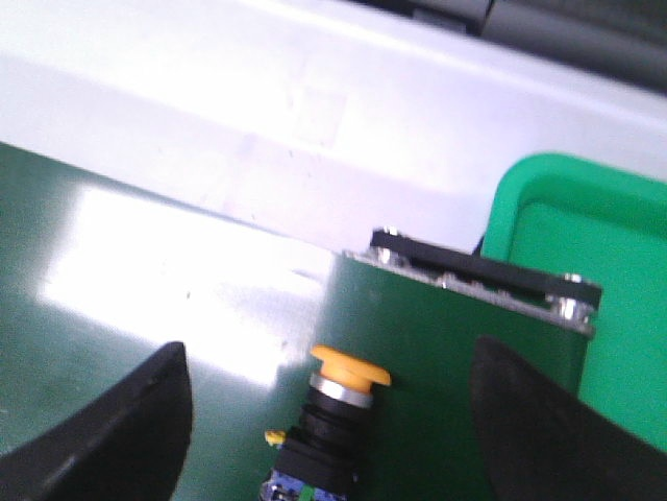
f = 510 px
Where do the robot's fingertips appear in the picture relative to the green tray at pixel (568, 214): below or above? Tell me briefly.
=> In the picture, the robot's fingertips are below the green tray at pixel (568, 214).
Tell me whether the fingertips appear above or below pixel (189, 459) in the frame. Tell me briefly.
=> The fingertips appear above pixel (189, 459) in the frame.
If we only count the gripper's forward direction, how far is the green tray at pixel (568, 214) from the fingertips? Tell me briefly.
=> 22.5 centimeters along the approach axis.
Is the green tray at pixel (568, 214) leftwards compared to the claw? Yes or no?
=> no
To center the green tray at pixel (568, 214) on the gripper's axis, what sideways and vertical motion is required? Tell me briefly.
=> Move 15.1 centimeters right and 3.3 centimeters down.
